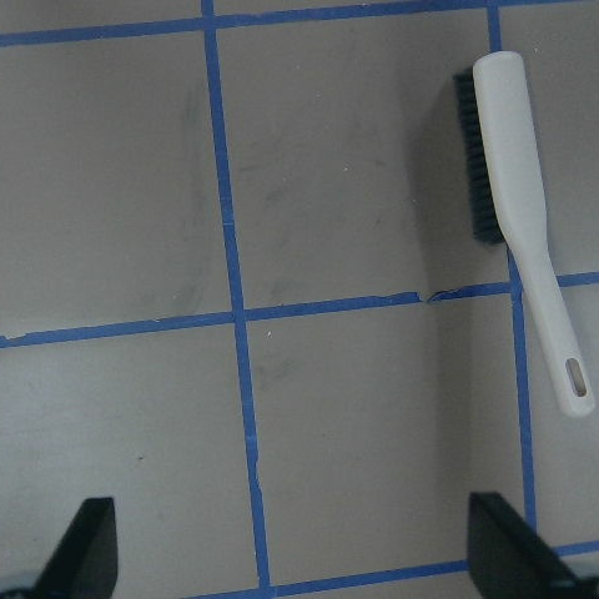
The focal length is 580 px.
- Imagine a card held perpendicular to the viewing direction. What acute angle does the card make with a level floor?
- 9°.
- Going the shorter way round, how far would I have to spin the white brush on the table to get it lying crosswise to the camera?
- 79°.
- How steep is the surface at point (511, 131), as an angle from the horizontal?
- 3°.
